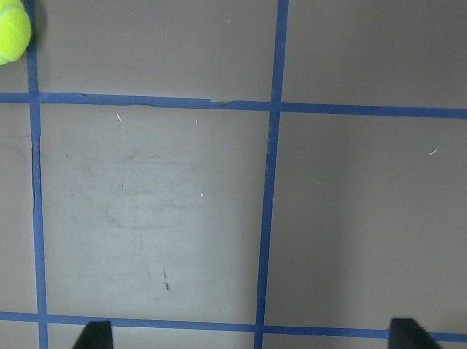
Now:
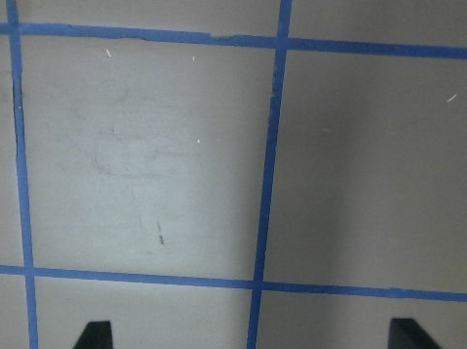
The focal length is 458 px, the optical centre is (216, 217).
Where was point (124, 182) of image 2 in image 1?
[133, 233]
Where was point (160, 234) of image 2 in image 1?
[166, 280]
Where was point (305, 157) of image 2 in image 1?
[301, 208]
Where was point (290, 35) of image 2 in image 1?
[282, 99]
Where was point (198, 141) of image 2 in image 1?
[201, 194]
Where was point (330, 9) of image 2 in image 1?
[318, 76]
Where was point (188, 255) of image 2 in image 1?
[193, 301]
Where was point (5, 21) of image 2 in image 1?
[27, 91]
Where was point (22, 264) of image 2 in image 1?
[36, 311]
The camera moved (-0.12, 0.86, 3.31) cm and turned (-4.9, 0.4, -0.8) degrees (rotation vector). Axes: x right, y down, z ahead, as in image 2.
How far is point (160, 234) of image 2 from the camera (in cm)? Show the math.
Match in image 1: (166, 280)
Lens distortion: small
Corrected for the turn = (166, 280) rotated by (4.9, -0.4, 0.8) degrees = (163, 240)
Shift in y = 240 - 234 = 6 px, too small to triangulate
Depth ~ 46.2 cm
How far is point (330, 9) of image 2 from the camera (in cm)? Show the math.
Match in image 1: (318, 76)
Lens distortion: small
Corrected for the turn = (318, 76) rotated by (4.9, -0.4, 0.8) degrees = (320, 34)
Shift in y = 34 - 9 = 25 px
Pixels from centre = 34 - 217 = -183 px
Depth = (focal length * move down - pixels from centre * move ahead) / shift = (458 * 0.86 - (-183) * 3.31) / 25 = (393.88 - (-605.73)) / 25 = 999.61 / 25 = 40.0 cm
